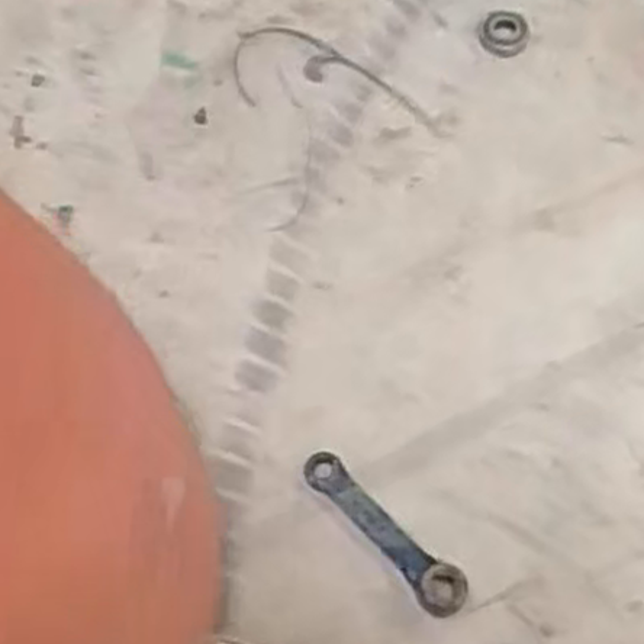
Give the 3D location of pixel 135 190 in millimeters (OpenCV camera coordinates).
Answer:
(-125, -88, 751)

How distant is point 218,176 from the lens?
2.525ft

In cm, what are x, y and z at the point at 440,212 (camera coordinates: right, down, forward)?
(8.0, -7.4, 75.1)

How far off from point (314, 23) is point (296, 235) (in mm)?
174

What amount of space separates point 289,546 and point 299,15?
15.48 inches

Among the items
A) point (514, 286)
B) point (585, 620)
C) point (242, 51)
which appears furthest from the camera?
point (242, 51)

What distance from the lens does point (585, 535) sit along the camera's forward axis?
2.142ft

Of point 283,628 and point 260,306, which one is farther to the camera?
point 260,306

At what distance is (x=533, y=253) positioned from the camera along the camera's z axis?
2.398ft

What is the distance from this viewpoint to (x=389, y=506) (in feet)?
2.193

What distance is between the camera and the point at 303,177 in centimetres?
76.5

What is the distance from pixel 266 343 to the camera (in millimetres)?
714

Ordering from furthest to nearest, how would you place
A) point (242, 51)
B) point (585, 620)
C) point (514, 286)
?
1. point (242, 51)
2. point (514, 286)
3. point (585, 620)

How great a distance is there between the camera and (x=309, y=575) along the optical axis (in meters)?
0.645

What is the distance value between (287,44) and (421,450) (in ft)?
1.048

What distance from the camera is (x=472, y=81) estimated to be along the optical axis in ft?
2.622

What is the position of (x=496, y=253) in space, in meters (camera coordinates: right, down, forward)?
(0.115, -0.045, 0.733)

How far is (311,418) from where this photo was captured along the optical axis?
687mm

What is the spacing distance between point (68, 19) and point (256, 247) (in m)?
0.240

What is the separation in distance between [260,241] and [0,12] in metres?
0.284

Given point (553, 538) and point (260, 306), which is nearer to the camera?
point (553, 538)

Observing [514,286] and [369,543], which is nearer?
[369,543]

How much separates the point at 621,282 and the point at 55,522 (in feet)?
1.978
